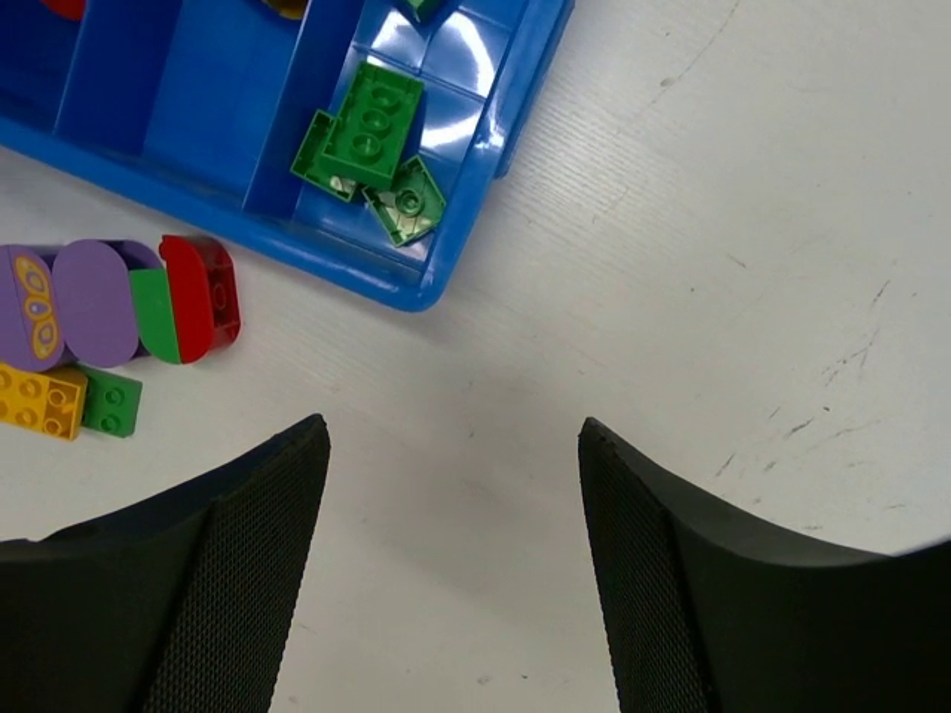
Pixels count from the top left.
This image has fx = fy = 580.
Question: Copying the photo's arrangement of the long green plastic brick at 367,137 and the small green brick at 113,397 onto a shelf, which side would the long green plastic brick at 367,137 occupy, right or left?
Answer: right

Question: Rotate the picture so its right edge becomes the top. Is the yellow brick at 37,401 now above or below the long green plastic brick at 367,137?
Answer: below

